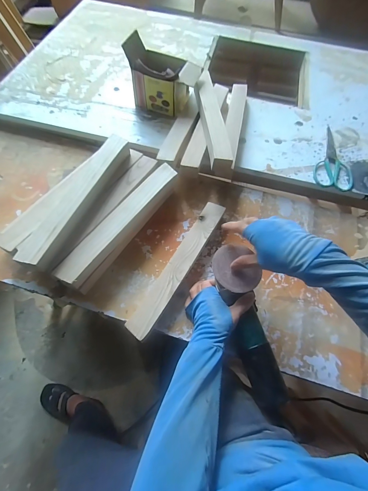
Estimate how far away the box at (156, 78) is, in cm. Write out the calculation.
Edges: (121, 44), (193, 86)
Actual size across the line of sight: about 23.7 cm
Size in pixels = sqrt((193 - 121)^2 + (86 - 44)^2) = 83 px
Focal length: about 250 px
Depth = focal length * actual size / size in pixels = 250 * 23.7 / 83 = 71.4 cm
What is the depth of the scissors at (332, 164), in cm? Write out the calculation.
Edges: (326, 133), (353, 187)
Actual size across the line of sight: about 17.1 cm
Size in pixels = sqrt((353 - 326)^2 + (187 - 133)^2) = 60 px
Depth = focal length * actual size / size in pixels = 250 * 17.1 / 60 = 71.2 cm
